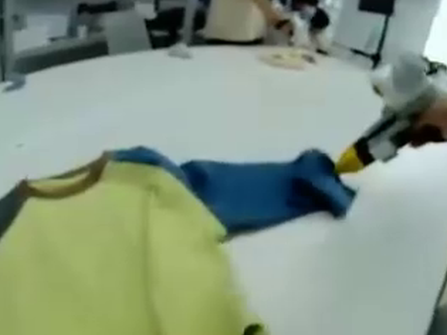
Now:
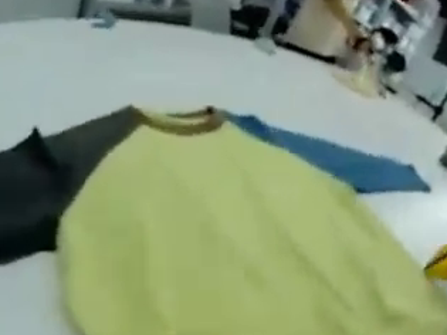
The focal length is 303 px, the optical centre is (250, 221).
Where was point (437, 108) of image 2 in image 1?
[375, 56]
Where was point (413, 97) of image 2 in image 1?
[347, 52]
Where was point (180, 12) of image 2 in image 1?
[97, 38]
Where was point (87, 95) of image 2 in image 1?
[0, 179]
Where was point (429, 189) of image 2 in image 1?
hidden
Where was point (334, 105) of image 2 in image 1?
[255, 93]
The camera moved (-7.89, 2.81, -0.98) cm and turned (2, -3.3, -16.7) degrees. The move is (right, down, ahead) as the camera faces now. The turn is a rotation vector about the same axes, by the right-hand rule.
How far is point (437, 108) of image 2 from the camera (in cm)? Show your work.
Same point in image 1: (375, 56)
Lens distortion: too large to triangulate
Depth by eye: about 183.0 cm
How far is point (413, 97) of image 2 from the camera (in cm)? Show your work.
Same point in image 1: (347, 52)
Lens distortion: too large to triangulate
Depth by eye: about 194.5 cm
